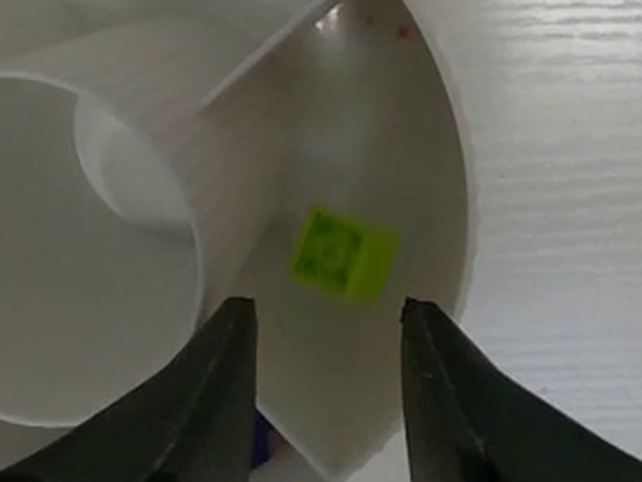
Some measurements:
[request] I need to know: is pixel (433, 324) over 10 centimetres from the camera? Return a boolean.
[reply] True
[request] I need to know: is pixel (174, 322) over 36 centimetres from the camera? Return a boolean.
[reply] False
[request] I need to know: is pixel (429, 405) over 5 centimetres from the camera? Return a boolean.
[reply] True
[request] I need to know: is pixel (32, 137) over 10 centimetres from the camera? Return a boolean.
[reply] True
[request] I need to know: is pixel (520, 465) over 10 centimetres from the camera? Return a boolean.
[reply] False
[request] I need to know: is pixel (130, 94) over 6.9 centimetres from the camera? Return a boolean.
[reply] True
